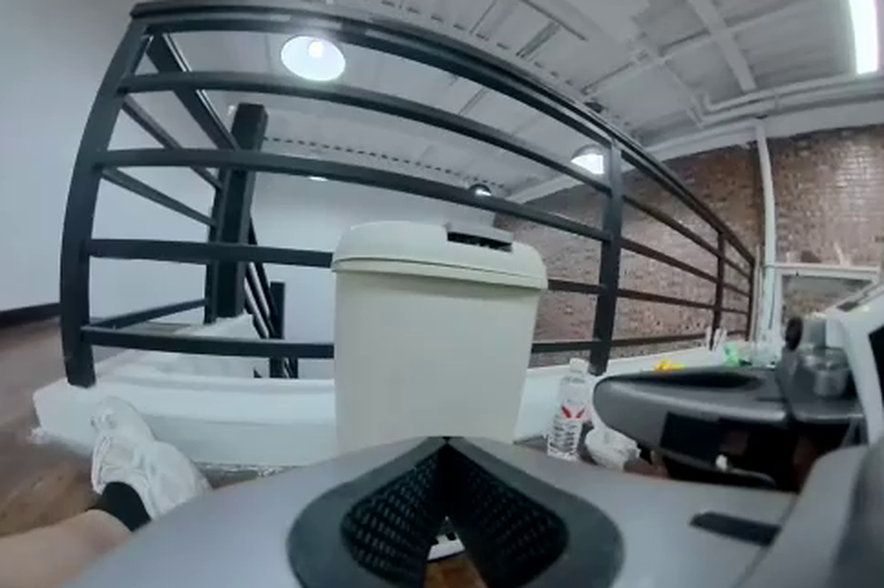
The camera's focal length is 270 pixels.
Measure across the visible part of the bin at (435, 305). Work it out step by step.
Actual size ≈ 18.2 cm
Edge pixels: (334, 337), (531, 334)
Size in the image = √((531 - 334)² + (337 - 334)²) = 197 px
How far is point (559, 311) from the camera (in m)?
3.632
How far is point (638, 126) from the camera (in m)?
2.785
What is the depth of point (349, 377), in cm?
22.9
